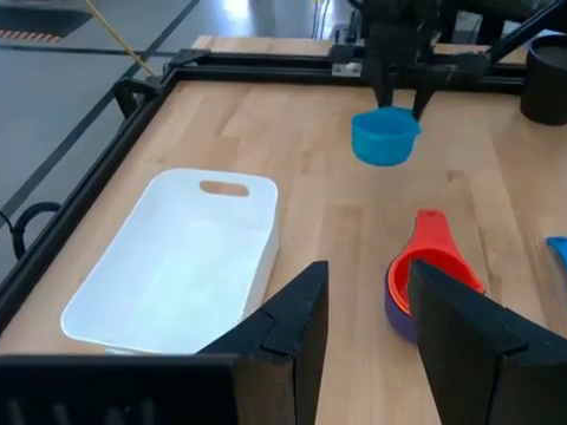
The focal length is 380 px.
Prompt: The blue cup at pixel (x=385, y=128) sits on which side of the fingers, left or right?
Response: Right, judging by the image.

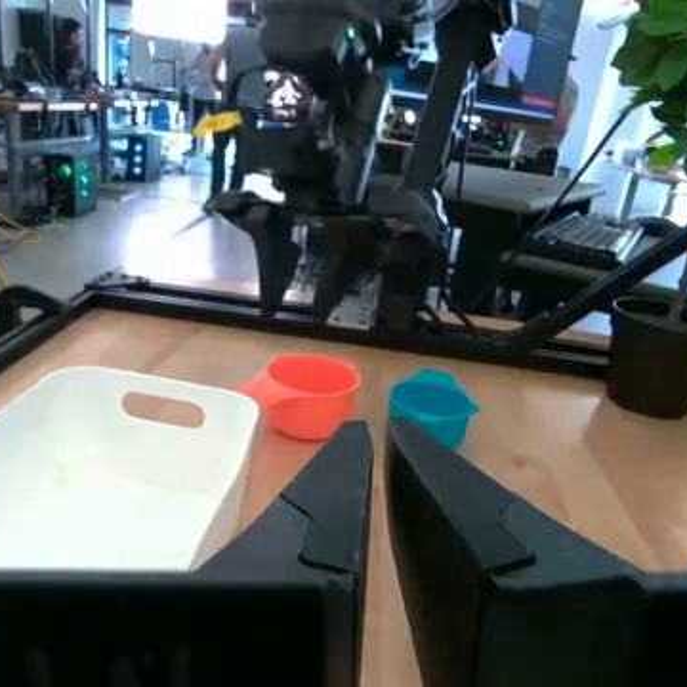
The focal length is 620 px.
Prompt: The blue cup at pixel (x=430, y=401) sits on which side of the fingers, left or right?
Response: Right, judging by the image.

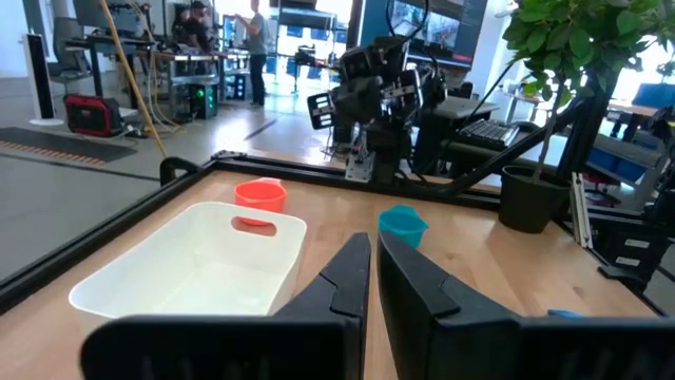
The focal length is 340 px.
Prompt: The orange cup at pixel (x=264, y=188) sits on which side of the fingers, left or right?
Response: Left, judging by the image.

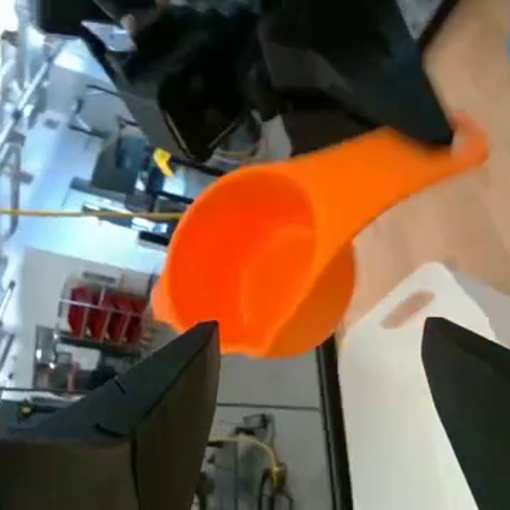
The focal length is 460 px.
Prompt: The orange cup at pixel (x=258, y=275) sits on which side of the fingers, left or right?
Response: Left, judging by the image.

